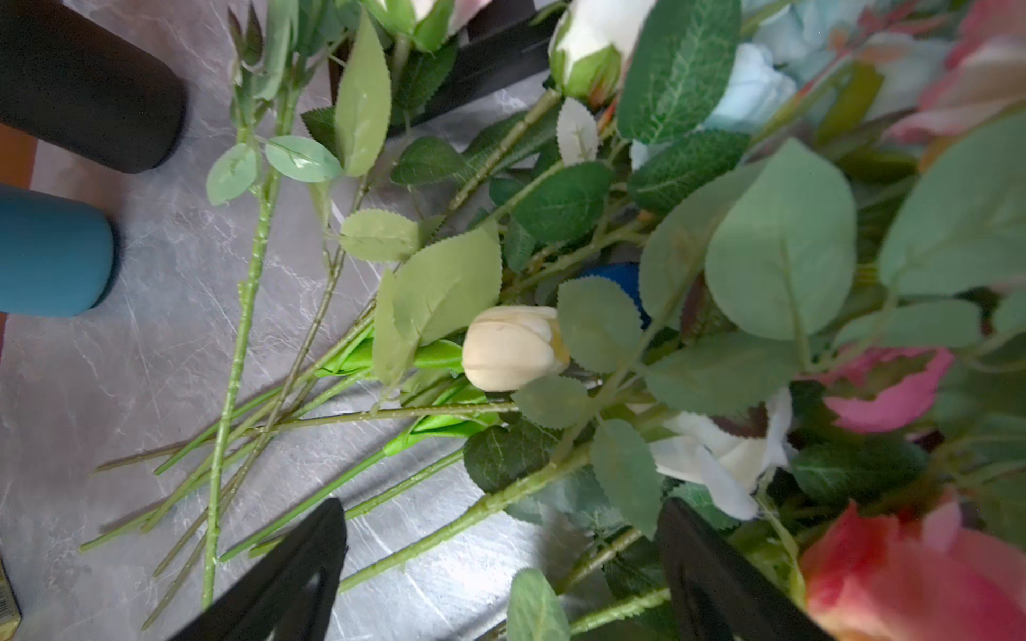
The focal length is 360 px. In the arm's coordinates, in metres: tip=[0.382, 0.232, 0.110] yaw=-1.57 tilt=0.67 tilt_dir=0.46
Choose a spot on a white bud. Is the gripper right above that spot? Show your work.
White bud: pixel (514, 350)
Going straight down, the gripper lands at: (536, 478)
Error right in the picture ≈ -0.010 m
Error up in the picture ≈ 0.042 m
Picture right, in the arm's axes = (cos(yaw), sin(yaw)) = (cos(-1.57), sin(-1.57)) = (0.001, -1.000)
Picture up, in the arm's axes = (-sin(yaw), cos(yaw)) = (1.000, 0.001)
Move = error right × picture right + error up × picture up = -0.010 × (0.001, -1.000) + 0.042 × (1.000, 0.001) = (0.042, 0.010) m
Target = tip + move = (0.382, 0.232) + (0.042, 0.010) = (0.424, 0.242) m
Length of the move = √(0.042² + 0.010²) = 0.043 m
Lined up (within 0.02 m)? 0.043 ≥ 0.02, so no
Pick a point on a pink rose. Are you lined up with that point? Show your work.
Pink rose: pixel (927, 579)
Going straight down, the gripper lands at: (536, 478)
Error right in the picture ≈ 0.100 m
Error up in the picture ≈ -0.011 m
Picture right, in the arm's axes = (cos(yaw), sin(yaw)) = (cos(-1.57), sin(-1.57)) = (0.001, -1.000)
Picture up, in the arm's axes = (-sin(yaw), cos(yaw)) = (1.000, 0.001)
Move = error right × picture right + error up × picture up = 0.100 × (0.001, -1.000) + (-0.011) × (1.000, 0.001) = (-0.011, -0.100) m
Target = tip + move = (0.382, 0.232) + (-0.011, -0.100) = (0.371, 0.132) m
Length of the move = √((-0.011)² + (-0.100)²) = 0.101 m
Lined up (within 0.02 m)? 0.101 ≥ 0.02, so no
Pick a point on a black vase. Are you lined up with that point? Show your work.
Black vase: pixel (91, 94)
Going straight down, the gripper lands at: (536, 478)
Error right in the picture ≈ -0.333 m
Error up in the picture ≈ 0.217 m
Picture right, in the arm's axes = (cos(yaw), sin(yaw)) = (cos(-1.57), sin(-1.57)) = (0.001, -1.000)
Picture up, in the arm's axes = (-sin(yaw), cos(yaw)) = (1.000, 0.001)
Move = error right × picture right + error up × picture up = -0.333 × (0.001, -1.000) + 0.217 × (1.000, 0.001) = (0.217, 0.333) m
Target = tip + move = (0.382, 0.232) + (0.217, 0.333) = (0.599, 0.565) m
Length of the move = √(0.217² + 0.333²) = 0.397 m
Lined up (within 0.02 m)? 0.397 ≥ 0.02, so no
